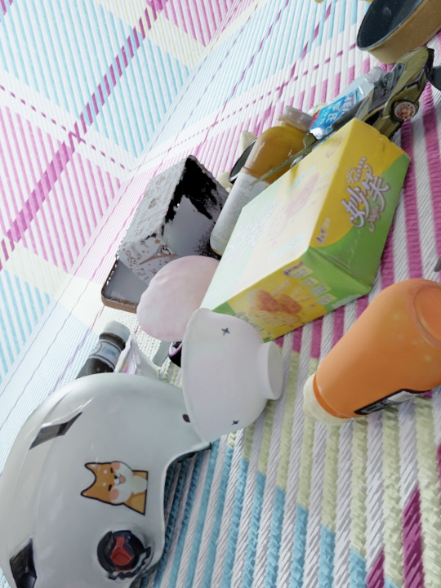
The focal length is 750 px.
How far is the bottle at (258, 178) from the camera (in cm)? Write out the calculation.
Opposite edges: (307, 113), (210, 246)
True span ≈ 19.3 cm
Span in the image = sqrt((307 - 210)^2 + (246 - 113)^2) = 165 px
Distance from the camera = focal length * true span / span in the image = 750 * 19.3 / 165 = 87.7 cm
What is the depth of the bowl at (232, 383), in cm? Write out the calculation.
Opposite edges: (210, 310), (211, 442)
True span ≈ 11.5 cm
Span in the image = sqrt((211 - 210)^2 + (442 - 310)^2) = 132 px
Distance from the camera = focal length * true span / span in the image = 750 * 11.5 / 132 = 65.3 cm
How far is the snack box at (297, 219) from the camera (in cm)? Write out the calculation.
Opposite edges: (356, 119), (264, 338)
True span ≈ 22.7 cm
Span in the image = sqrt((356 - 264)^2 + (338 - 119)^2) = 238 px
Distance from the camera = focal length * true span / span in the image = 750 * 22.7 / 238 = 71.5 cm
